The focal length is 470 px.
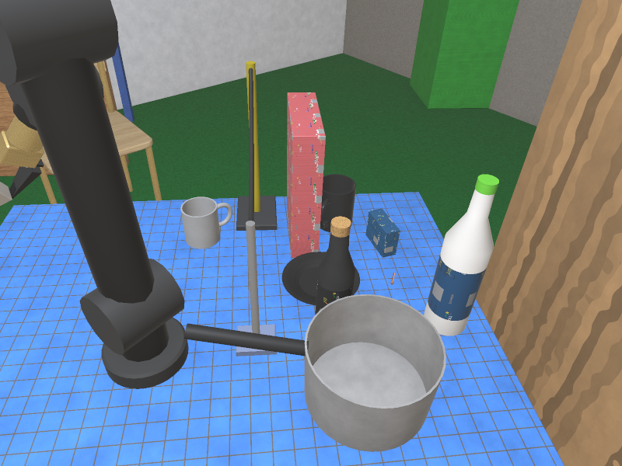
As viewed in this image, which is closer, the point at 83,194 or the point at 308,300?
the point at 83,194

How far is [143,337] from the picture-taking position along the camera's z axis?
0.69 m

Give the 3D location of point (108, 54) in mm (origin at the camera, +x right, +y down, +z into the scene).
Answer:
(-220, -193, 513)

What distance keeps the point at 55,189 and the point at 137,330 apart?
89.15 inches

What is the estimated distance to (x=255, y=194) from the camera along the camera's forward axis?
1057 mm

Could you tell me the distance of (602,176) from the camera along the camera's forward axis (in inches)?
36.72

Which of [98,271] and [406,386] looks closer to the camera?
[98,271]

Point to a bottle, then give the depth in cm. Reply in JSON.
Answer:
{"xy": [336, 266], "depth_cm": 73.2}

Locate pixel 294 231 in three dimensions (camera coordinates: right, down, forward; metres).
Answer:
(-0.033, -0.002, 0.945)

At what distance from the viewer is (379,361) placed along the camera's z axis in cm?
78.5

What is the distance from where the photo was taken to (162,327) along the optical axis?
72.7 centimetres

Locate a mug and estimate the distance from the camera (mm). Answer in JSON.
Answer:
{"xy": [203, 226], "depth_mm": 967}

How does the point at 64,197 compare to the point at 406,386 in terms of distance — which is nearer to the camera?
the point at 64,197

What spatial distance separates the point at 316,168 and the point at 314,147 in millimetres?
43

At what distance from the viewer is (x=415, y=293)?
920 mm

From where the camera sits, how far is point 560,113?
1054mm

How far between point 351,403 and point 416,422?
11.4 cm

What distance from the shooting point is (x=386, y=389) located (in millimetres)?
744

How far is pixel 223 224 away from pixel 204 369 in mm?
362
